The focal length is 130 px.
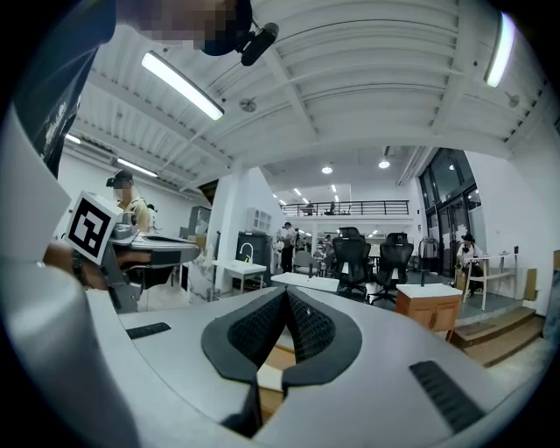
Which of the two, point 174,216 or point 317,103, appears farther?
point 174,216

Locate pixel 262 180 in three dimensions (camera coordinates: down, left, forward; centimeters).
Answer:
(-146.0, 82.1, 428.6)

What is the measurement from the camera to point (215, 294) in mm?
1858

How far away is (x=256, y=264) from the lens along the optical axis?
7.213 ft

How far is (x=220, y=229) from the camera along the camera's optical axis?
2.703 metres

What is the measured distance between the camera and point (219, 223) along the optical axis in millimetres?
2736

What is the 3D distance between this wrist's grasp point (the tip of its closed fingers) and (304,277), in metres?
1.554

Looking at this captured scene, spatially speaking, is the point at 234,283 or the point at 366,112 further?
the point at 234,283

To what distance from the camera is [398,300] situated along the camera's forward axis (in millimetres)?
1018

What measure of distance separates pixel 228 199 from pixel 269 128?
1.397 m

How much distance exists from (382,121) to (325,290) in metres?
2.220

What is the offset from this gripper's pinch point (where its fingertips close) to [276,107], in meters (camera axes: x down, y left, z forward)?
(-1.578, 0.130, 1.286)

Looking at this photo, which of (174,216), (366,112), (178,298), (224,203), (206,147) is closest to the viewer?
(366,112)

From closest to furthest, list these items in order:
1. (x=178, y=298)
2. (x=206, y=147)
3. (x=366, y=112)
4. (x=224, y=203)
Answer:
(x=366, y=112) < (x=178, y=298) < (x=206, y=147) < (x=224, y=203)

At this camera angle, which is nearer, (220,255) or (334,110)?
(334,110)

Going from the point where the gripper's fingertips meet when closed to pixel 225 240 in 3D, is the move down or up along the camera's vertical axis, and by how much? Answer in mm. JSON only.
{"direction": "down", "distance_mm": 221}

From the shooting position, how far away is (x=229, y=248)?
7.063 feet

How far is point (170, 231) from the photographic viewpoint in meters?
3.810

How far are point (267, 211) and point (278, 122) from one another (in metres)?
3.086

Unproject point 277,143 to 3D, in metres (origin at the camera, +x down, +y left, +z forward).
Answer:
(-1.377, 0.148, 2.040)

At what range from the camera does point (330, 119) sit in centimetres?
149.2

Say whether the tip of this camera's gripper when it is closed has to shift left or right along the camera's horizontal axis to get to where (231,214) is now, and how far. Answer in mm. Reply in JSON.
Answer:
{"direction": "left", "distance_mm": 946}

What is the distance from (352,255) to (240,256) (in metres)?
1.813

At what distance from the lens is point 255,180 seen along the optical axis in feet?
12.835

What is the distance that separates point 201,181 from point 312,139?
3.129m

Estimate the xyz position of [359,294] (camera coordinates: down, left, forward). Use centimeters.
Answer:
(117.7, -121.3, 190.3)

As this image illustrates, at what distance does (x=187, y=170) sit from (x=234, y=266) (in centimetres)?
321.1
